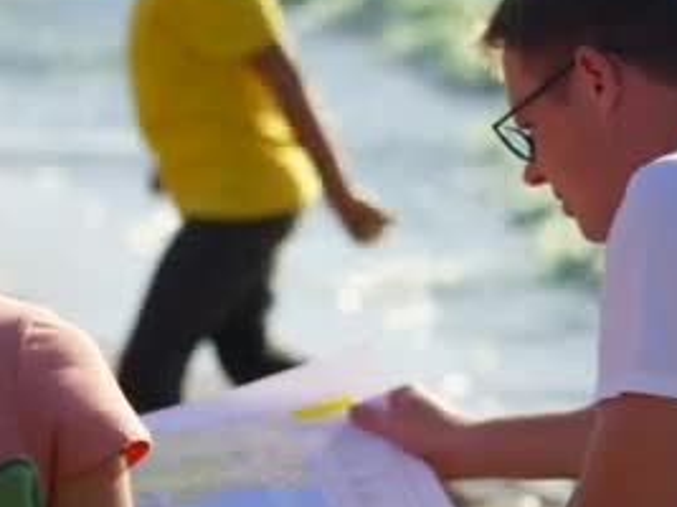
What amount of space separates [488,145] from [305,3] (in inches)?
240

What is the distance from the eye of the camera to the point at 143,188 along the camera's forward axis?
1596cm

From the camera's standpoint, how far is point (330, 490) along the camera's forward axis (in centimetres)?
615

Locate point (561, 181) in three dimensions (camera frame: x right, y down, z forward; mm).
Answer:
(249, -80, 5323)

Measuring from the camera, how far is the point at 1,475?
4.00 metres

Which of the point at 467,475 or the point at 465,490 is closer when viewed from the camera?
the point at 467,475

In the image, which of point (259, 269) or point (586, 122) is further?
point (259, 269)

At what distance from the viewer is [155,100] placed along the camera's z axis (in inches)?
362

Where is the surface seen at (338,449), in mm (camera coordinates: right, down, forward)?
(0, 260, 6308)

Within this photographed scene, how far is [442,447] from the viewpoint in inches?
249

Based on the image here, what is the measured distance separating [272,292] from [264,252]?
0.74ft

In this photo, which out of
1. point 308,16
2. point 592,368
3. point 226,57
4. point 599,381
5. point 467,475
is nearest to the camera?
point 599,381

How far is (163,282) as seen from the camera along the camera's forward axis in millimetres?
9005

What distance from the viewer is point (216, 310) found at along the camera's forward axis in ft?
29.7

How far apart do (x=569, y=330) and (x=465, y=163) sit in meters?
4.06

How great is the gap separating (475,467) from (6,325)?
6.33 feet

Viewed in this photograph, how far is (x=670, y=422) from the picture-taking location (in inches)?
182

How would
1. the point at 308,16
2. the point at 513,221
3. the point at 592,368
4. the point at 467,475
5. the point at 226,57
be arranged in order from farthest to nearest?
the point at 308,16
the point at 513,221
the point at 592,368
the point at 226,57
the point at 467,475

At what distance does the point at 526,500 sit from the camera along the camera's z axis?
10118mm

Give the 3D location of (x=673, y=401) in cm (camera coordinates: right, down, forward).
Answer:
(32, 14, 462)

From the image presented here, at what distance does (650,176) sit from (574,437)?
166 cm

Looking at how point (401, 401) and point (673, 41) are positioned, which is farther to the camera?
point (401, 401)

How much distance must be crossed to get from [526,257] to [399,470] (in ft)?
28.7
